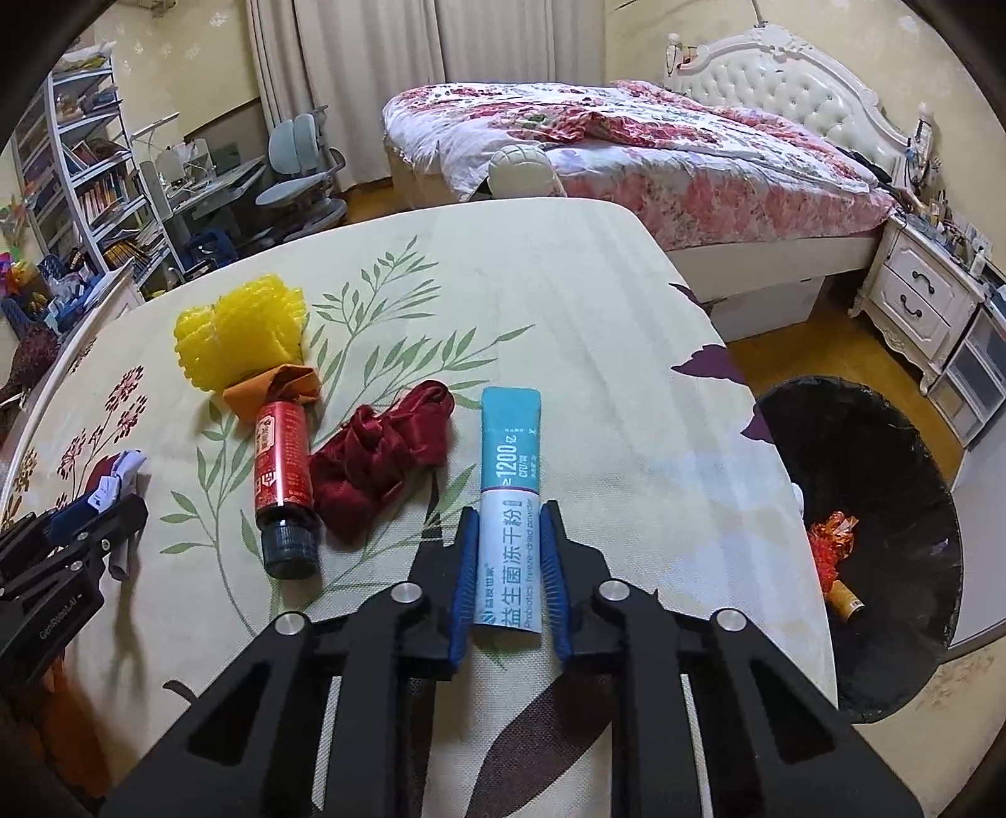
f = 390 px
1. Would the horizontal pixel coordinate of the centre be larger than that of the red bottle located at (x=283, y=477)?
Yes.
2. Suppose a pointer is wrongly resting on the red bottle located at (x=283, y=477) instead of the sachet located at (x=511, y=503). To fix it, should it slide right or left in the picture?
Right.
